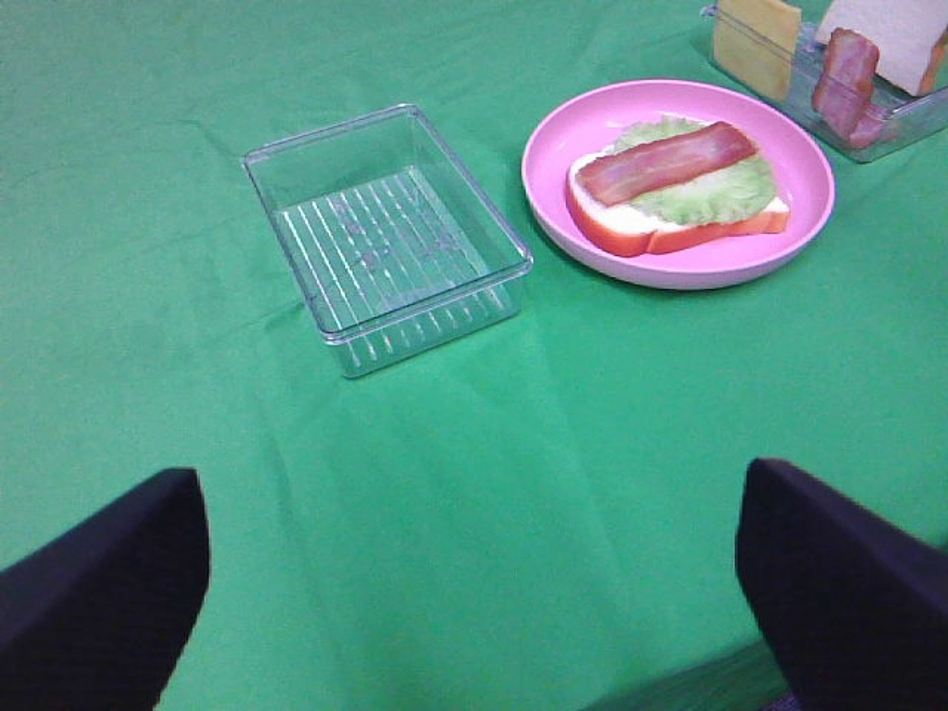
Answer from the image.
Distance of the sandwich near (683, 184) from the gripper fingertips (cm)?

42.8 cm.

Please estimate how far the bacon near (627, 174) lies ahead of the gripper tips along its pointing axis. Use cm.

40.6 cm.

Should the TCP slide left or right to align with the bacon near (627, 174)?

Right.

